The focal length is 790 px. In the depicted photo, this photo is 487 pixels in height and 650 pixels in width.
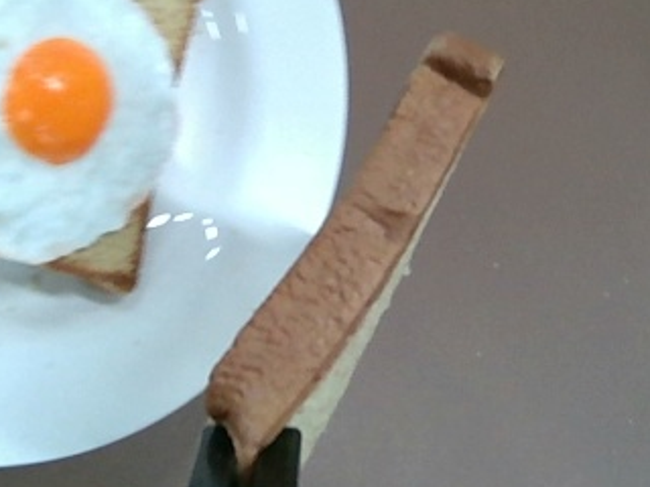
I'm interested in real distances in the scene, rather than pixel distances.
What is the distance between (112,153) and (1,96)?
4.0cm

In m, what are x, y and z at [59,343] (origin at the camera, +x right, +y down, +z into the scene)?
(-0.084, 0.032, 0.249)

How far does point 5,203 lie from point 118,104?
0.148 feet

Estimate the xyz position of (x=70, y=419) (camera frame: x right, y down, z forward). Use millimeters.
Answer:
(-79, 54, 244)

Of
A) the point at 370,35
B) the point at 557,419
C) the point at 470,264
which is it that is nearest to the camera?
the point at 370,35

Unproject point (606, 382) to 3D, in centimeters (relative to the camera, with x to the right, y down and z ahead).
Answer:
(19.3, 9.5, 55.1)

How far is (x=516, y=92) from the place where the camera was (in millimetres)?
444

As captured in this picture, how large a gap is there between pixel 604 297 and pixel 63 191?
1.346 feet

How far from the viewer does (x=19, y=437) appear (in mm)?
233

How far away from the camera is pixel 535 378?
0.487 m

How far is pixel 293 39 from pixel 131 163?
86 millimetres

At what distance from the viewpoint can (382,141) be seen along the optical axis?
0.539 feet

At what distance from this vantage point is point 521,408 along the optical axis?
47.9 cm

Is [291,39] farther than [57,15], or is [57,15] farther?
[291,39]

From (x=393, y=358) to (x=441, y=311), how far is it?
4.1 cm

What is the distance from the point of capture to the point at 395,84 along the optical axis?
37.4 cm

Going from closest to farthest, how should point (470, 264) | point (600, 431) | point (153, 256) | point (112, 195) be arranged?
point (112, 195), point (153, 256), point (470, 264), point (600, 431)

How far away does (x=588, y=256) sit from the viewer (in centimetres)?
51.7

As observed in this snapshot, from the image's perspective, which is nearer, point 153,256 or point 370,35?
point 153,256

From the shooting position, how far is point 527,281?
18.47 inches

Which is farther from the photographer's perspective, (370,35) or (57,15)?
(370,35)

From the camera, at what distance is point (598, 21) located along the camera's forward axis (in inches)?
19.68

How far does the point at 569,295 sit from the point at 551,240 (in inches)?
1.75
